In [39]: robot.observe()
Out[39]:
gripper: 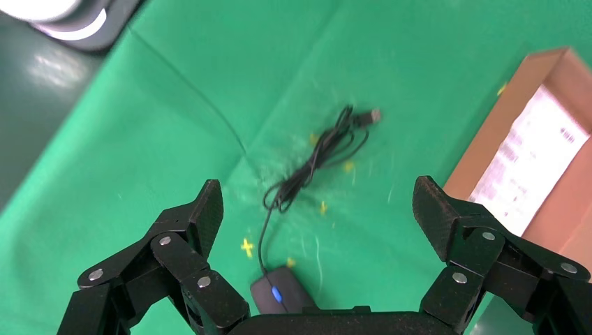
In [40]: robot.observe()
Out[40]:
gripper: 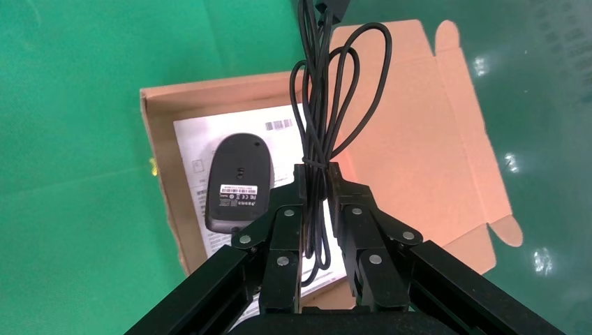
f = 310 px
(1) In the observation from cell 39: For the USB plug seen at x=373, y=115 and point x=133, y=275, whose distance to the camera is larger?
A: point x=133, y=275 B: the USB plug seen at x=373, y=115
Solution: B: the USB plug seen at x=373, y=115
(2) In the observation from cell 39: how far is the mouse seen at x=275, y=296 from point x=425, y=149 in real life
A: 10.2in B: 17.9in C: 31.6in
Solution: A: 10.2in
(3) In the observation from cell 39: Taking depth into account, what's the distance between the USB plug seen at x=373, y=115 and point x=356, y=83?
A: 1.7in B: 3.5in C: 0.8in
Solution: A: 1.7in
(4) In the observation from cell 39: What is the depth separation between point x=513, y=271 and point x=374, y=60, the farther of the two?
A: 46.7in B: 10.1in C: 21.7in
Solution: B: 10.1in
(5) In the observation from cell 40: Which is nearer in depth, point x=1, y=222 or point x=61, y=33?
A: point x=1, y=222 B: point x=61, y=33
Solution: A: point x=1, y=222
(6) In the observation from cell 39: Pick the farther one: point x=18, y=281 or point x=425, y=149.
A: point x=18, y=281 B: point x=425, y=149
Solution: B: point x=425, y=149
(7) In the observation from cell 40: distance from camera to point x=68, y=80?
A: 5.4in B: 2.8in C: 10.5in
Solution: C: 10.5in
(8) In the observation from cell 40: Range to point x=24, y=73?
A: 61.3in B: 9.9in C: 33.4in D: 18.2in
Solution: B: 9.9in
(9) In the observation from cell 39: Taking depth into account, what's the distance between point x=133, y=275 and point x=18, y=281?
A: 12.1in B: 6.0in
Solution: A: 12.1in
